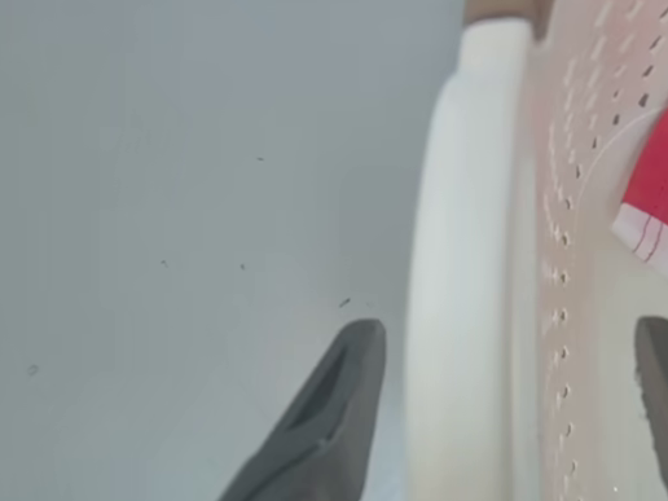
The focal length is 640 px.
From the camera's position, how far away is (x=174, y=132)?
0.27 meters

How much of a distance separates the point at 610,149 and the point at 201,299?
0.552 feet

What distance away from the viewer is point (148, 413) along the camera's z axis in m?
0.27

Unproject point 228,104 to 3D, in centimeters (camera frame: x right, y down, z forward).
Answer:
(-3.8, -5.6, 25.9)

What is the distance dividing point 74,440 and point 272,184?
0.419 feet

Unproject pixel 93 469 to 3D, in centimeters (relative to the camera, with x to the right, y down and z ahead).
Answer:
(-9.0, 8.5, 27.9)

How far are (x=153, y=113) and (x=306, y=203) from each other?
0.227 feet

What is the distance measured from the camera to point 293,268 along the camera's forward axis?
0.827 feet

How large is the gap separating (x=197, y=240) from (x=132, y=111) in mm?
55

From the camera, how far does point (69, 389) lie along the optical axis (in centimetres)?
28.2

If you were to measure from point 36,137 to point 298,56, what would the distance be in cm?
10.9

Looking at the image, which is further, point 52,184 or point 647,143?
point 52,184

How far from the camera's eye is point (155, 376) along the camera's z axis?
10.64 inches

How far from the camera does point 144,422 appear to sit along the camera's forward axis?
0.27m

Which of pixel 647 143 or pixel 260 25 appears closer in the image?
pixel 647 143

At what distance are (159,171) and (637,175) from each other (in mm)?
183

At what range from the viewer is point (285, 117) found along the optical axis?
9.91 inches

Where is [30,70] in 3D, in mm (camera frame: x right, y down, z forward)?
(-115, -70, 284)

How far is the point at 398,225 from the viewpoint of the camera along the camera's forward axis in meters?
0.24

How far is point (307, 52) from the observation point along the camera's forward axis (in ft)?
0.81

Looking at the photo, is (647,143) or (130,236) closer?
(647,143)
